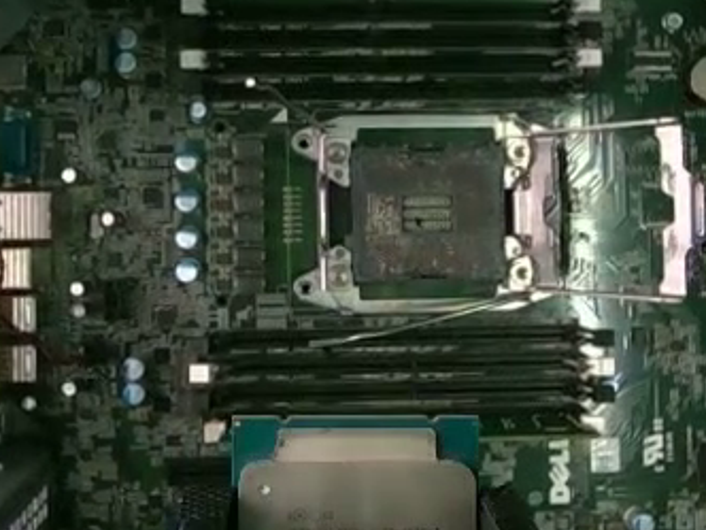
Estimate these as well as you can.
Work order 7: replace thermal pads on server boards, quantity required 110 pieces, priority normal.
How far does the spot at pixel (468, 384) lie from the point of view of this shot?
32.9 centimetres
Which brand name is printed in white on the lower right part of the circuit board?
DELL
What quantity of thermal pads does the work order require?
The work order requires 110 pieces.
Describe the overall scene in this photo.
A green computer motherboard is seen from above, with a square processor socket in the middle and long dark memory slots above and below it. A processor with a silver metal lid and a green edge is near the bottom of the view. Small round capacitors and other components are scattered over the left side of the board.
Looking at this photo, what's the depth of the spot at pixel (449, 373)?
32.9 centimetres
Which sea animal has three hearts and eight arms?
The octopus has three hearts and eight arms.
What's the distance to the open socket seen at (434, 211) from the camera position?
32.6 centimetres
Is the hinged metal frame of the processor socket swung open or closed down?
Swung open
